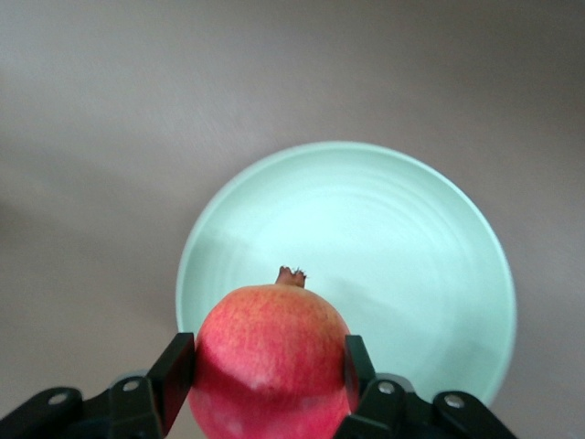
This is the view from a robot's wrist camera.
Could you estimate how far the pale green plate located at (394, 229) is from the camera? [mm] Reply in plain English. Maybe 255 mm.
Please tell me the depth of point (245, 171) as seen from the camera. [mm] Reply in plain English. Looks like 266 mm.
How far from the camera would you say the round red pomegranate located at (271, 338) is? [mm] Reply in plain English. About 138 mm from the camera.
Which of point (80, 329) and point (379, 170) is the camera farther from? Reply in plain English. Point (80, 329) is the farther one.
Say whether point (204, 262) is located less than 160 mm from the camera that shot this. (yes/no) No.
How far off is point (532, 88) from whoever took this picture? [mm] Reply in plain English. Around 246 mm.
